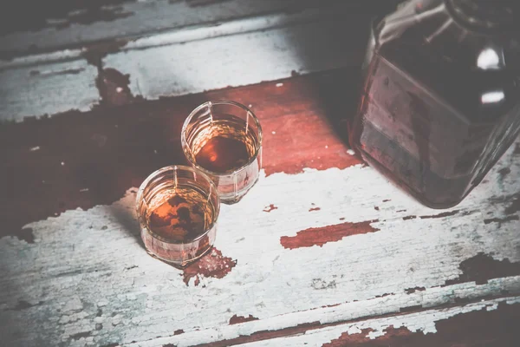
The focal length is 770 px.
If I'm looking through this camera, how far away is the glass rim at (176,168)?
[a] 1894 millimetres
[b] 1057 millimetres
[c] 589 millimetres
c
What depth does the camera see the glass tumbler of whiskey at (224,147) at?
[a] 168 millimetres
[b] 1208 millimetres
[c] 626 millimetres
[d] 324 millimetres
c
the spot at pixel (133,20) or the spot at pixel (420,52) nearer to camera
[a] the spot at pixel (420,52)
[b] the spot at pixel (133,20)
a
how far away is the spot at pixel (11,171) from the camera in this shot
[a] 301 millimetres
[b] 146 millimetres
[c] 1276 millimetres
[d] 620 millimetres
d
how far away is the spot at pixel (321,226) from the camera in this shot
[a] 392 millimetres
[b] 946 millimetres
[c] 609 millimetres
c
